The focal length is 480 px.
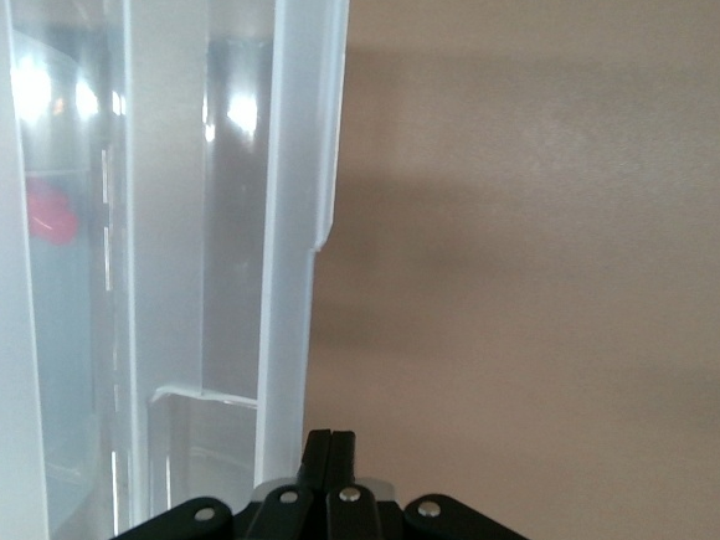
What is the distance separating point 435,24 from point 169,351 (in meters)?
0.235

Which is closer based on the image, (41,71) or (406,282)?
(41,71)

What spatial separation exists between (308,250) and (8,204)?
141 millimetres

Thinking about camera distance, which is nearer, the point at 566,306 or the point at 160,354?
the point at 160,354

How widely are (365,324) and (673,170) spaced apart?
0.201 meters

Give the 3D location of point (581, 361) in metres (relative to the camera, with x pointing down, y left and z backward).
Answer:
(0.057, -0.137, -0.294)

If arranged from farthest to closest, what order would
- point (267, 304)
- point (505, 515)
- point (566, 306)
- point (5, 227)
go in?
point (505, 515) > point (566, 306) > point (5, 227) > point (267, 304)

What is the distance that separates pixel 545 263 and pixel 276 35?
20.8 cm

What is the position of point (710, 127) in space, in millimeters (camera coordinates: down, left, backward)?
(-77, -189, -257)

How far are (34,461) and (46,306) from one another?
0.074 meters

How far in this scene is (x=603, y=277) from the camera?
283 millimetres

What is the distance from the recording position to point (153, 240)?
0.821 feet

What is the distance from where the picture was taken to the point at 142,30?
0.238 metres

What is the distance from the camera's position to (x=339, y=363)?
32.7 cm

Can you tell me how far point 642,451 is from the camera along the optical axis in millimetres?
297

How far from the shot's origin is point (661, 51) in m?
0.256

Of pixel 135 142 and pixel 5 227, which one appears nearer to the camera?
pixel 5 227

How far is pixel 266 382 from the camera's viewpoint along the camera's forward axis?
16.9cm

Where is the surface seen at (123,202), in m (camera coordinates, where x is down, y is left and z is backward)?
(-0.034, 0.121, -0.247)

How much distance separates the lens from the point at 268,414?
170 mm

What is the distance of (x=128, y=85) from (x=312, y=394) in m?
0.219

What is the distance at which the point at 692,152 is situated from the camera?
261mm

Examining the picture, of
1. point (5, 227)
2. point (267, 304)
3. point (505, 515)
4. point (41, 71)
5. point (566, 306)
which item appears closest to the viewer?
point (267, 304)
